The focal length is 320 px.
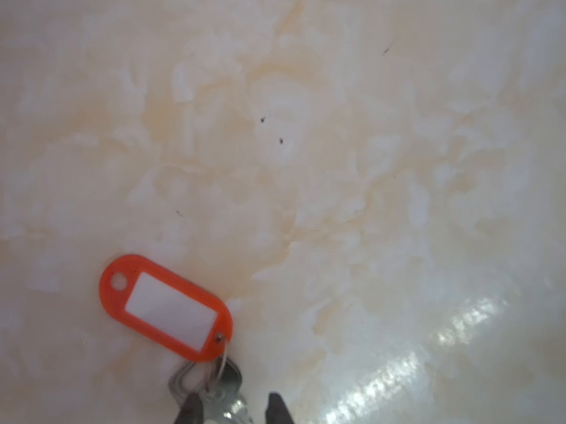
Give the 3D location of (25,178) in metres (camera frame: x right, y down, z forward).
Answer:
(-0.089, -0.011, 0.099)

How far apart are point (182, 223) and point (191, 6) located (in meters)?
0.070

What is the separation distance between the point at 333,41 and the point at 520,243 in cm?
9.5

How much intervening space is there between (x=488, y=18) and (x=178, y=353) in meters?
0.154

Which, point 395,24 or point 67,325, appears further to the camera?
point 395,24

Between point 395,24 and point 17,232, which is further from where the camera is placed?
point 395,24

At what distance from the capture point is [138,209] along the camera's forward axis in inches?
4.18

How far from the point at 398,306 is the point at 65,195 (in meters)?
0.124

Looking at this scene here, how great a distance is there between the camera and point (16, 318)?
0.321ft

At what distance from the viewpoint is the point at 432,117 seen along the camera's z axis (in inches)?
4.95

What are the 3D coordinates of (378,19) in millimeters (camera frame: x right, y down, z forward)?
(32, -63, 122)

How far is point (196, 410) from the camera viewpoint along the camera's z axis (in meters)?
0.081

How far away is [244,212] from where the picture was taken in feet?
0.371

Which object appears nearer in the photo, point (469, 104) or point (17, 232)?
point (17, 232)

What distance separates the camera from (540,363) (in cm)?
13.3

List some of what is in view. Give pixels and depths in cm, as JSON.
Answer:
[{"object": "orange-tagged key", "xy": [228, 401], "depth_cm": 11.0}]

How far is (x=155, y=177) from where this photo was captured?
0.107 m

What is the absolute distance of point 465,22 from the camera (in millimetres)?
128
